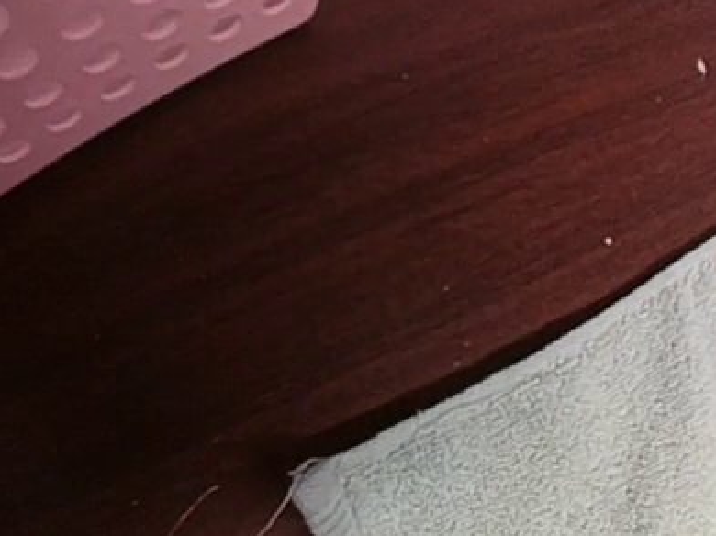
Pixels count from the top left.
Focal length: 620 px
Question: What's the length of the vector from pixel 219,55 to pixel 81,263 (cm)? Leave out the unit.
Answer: 6.5

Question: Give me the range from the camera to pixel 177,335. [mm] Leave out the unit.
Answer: 151

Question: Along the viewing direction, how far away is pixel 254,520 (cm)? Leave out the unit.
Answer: 14.5

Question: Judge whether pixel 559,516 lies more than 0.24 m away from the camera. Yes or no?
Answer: no

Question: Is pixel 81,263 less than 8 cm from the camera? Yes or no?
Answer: no

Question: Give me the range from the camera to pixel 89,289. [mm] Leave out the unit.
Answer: 150

